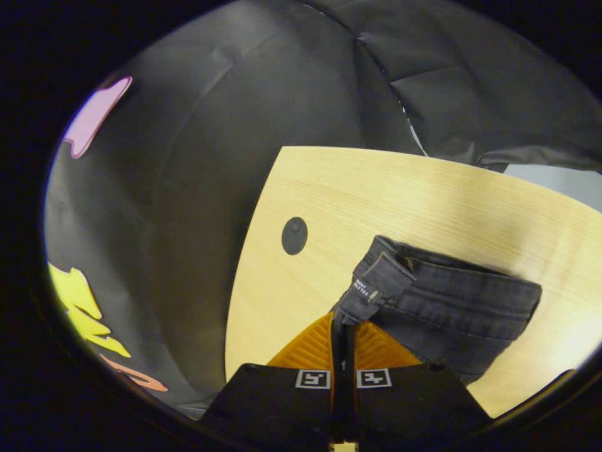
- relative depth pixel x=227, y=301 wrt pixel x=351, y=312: 33.2 cm
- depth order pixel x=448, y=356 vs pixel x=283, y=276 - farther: Pixel x=283, y=276
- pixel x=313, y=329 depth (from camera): 11.3 cm
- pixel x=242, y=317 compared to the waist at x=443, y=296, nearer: The waist at x=443, y=296
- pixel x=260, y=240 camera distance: 36.9 cm
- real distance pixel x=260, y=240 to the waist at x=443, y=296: 31.4 cm
